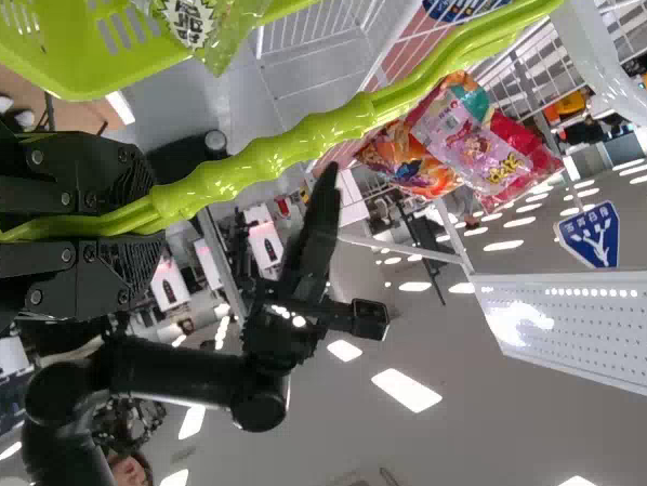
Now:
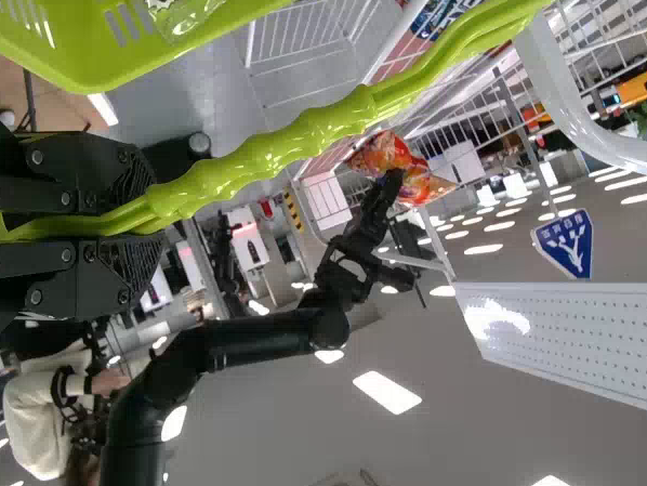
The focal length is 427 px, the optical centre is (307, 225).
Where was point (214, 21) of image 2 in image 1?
moved
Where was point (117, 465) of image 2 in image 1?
moved
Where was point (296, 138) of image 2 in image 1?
moved
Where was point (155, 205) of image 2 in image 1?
moved
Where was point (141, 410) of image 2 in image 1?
moved
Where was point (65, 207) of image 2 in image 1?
on the gripper
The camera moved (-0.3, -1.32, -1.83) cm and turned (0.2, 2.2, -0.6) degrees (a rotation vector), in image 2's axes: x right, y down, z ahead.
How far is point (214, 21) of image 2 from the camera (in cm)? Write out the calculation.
Match in image 1: it moved, so can't triangulate
Depth by eye ≈ 32.2 cm
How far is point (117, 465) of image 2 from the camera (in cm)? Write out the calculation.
Match in image 1: it moved, so can't triangulate
Depth by eye ≈ 54.6 cm
